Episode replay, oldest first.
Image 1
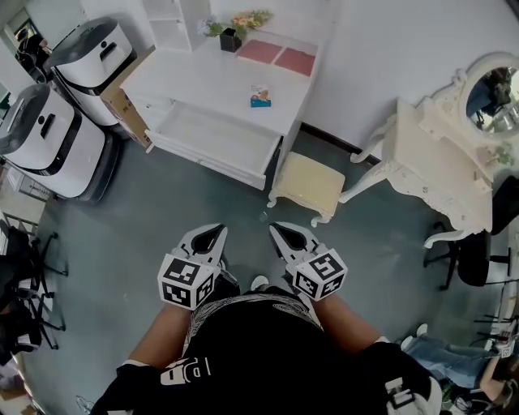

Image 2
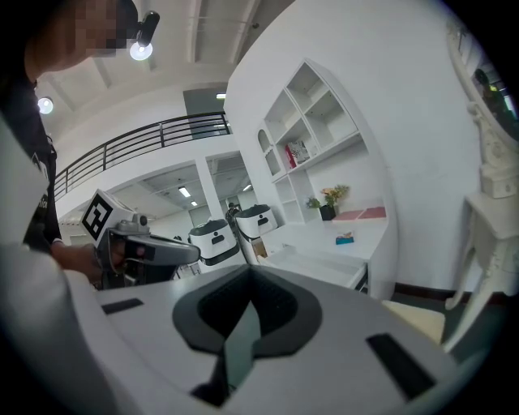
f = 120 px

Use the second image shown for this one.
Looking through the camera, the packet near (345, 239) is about 0.51 m away.
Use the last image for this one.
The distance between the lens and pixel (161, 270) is 0.16 m.
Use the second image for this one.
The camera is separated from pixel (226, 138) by 2.52 m.
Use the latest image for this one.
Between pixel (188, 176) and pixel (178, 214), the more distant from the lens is pixel (178, 214).
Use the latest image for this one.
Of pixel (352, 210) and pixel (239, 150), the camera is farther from pixel (239, 150).
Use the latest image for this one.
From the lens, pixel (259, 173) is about 2.12 m away.
